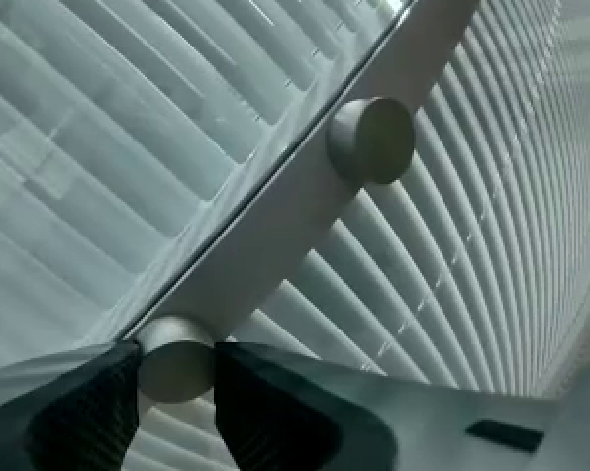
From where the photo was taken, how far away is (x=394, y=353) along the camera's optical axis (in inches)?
10.44

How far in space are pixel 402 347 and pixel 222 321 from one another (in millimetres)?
210

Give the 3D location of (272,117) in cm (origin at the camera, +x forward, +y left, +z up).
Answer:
(13.7, 0.8, 5.5)

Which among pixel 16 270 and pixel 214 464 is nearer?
pixel 16 270

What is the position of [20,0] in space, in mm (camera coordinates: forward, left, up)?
(62, 99, 95)

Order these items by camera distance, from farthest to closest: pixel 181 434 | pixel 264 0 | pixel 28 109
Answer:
pixel 181 434
pixel 264 0
pixel 28 109

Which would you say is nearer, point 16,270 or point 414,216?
point 16,270

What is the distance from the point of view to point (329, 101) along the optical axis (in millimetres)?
111

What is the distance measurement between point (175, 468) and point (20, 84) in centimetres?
26.4

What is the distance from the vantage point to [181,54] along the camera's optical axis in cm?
10.6

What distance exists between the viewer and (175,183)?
0.122m

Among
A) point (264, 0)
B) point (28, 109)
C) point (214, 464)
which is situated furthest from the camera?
point (214, 464)

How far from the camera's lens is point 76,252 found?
0.107m

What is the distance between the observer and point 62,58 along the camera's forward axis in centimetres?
8.0

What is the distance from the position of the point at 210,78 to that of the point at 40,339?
0.152 metres

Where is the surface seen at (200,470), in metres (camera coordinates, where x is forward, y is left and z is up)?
(0.199, 0.056, -0.185)

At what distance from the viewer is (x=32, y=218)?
0.092 meters

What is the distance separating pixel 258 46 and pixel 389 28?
0.191 ft

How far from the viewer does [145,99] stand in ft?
0.341

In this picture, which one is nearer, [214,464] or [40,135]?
[40,135]

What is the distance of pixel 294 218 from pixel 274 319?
0.092 m

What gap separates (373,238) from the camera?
20.5 centimetres
